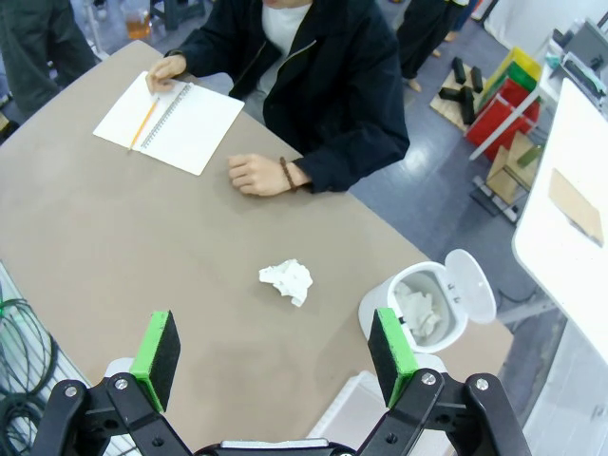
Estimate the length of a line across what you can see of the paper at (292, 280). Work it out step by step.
Actual size ≈ 7.3 cm
Opposite edges: (271, 266), (307, 291)
Size in pixels = √((307 - 271)² + (291 - 266)²) = 44 px
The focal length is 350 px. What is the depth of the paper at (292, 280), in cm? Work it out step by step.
Distance from the camera = focal length · actual size / size in pixels = 350 · 7.3 / 44 = 58.1 cm
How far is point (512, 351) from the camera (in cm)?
156.4
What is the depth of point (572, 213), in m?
0.825
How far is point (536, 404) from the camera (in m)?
1.384
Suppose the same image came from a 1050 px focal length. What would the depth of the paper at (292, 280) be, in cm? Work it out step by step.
Distance from the camera = focal length · actual size / size in pixels = 1050 · 7.3 / 44 = 174.2 cm
